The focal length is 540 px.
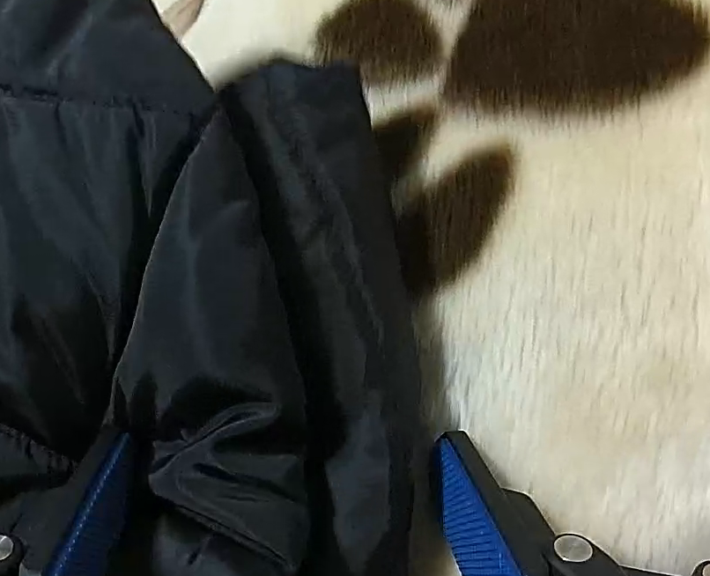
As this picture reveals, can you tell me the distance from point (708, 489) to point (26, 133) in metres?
0.155

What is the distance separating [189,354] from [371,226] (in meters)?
0.045

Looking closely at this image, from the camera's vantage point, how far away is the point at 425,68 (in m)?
0.141

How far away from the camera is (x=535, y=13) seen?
121mm

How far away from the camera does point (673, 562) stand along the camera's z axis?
2.93 inches

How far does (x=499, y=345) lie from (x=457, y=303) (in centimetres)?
1.4

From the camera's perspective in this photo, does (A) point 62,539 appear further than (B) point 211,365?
No

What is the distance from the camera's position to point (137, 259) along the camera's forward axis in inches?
3.97

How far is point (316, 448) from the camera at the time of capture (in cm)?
10.2

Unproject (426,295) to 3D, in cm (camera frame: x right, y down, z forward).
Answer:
(1.6, 0.2, 12.0)

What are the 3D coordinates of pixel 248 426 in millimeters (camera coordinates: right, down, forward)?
(-19, 25, 94)

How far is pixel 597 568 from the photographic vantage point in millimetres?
67

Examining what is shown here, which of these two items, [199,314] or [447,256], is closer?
[199,314]

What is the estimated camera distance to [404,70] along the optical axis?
146 millimetres

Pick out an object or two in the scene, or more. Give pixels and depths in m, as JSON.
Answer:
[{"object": "jacket", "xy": [76, 243], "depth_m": 0.100}]

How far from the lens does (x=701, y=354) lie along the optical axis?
8.1 cm

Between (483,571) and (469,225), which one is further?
(469,225)

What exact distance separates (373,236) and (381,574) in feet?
0.225
